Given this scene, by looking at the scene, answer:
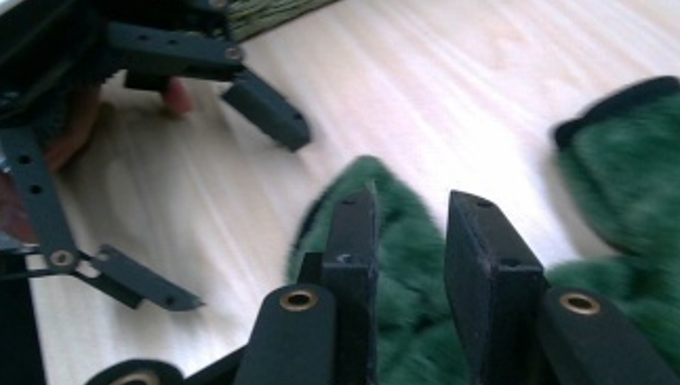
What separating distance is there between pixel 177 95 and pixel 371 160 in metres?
0.110

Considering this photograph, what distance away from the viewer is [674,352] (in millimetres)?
115

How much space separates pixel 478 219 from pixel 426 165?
118mm

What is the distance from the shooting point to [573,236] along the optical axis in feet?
0.571

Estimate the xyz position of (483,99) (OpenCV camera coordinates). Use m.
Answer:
(0.069, -0.044, 0.215)

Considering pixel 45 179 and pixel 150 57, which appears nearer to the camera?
pixel 45 179

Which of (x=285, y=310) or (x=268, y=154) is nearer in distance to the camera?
(x=285, y=310)

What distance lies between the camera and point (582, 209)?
0.552 ft

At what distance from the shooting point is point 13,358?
247mm

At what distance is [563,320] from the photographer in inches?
2.43

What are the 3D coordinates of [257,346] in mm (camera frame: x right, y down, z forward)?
(-11, 20, 60)

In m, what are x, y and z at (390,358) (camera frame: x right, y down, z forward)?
(0.016, 0.050, 0.138)

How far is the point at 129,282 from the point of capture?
159 millimetres

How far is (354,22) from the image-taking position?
0.257 metres

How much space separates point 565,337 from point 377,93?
0.600ft

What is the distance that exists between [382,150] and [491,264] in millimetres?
142

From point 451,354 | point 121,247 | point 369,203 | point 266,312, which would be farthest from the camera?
point 121,247

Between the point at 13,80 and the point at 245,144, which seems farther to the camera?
the point at 245,144

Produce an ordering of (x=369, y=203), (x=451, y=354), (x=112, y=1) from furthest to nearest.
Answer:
(x=112, y=1) → (x=451, y=354) → (x=369, y=203)

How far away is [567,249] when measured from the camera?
0.564 feet

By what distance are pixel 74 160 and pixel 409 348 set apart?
0.197 metres

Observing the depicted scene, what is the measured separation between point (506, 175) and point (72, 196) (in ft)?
0.669

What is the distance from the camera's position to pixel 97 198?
0.738ft
